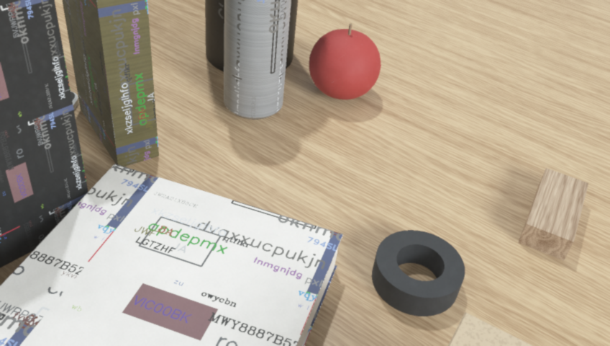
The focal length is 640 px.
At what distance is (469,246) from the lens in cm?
46.3

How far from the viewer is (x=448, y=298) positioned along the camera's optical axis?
0.405m

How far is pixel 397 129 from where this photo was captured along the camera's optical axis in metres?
0.566

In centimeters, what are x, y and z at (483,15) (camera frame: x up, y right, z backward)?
(18.8, 21.4, -76.0)

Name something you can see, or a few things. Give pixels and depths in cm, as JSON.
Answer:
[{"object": "block", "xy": [554, 214], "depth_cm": 46.8}]

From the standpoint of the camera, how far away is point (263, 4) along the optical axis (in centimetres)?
48.4

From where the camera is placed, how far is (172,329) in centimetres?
34.8

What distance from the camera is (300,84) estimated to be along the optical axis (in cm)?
60.7

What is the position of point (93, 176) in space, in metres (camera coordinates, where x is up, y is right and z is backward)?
(-0.003, -0.161, -0.483)

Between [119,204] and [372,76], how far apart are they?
0.258 m

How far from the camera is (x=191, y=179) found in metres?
0.490

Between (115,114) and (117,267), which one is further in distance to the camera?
(115,114)

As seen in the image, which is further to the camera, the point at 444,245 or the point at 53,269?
the point at 444,245

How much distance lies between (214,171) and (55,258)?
153 mm

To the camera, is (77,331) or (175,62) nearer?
(77,331)

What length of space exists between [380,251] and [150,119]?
200 millimetres

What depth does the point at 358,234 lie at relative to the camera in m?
0.462

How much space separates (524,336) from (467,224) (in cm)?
10.1
